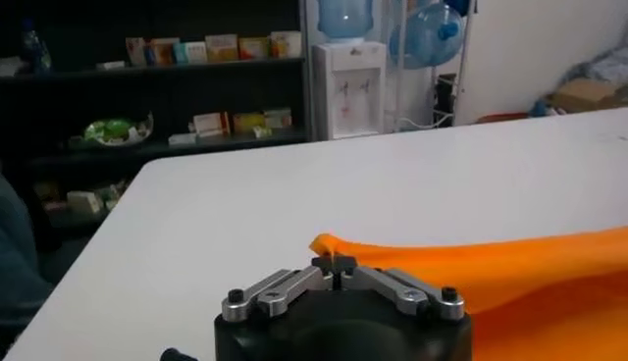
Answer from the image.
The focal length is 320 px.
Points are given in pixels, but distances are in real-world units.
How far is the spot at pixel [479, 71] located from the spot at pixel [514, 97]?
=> About 36.4 cm
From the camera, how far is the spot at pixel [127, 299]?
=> About 30.3 cm
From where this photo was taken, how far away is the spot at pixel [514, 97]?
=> About 216.5 cm
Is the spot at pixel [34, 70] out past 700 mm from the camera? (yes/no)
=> Yes
